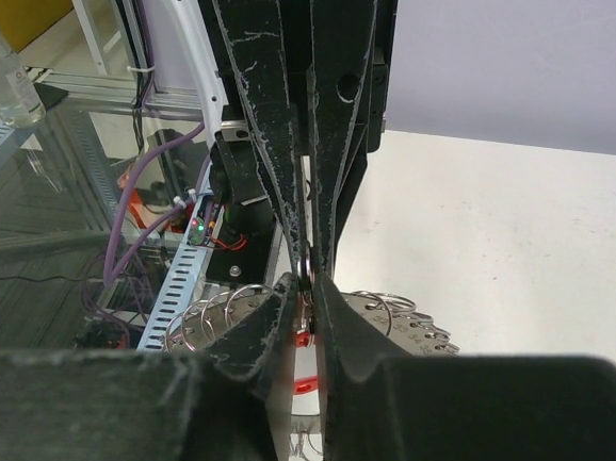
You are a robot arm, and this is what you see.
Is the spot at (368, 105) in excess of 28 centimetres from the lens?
No.
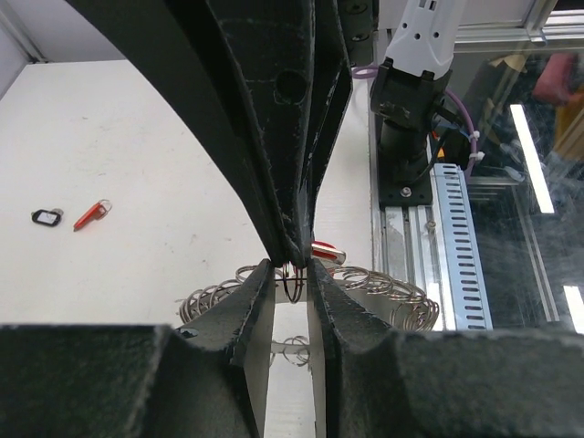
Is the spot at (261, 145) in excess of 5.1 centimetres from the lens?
Yes.
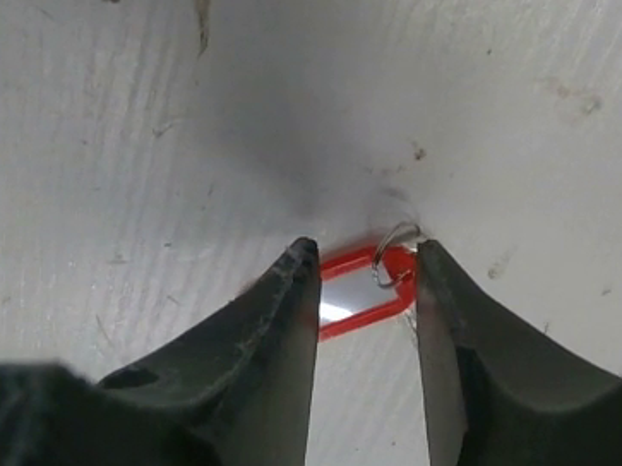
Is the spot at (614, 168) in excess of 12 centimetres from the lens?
Yes.
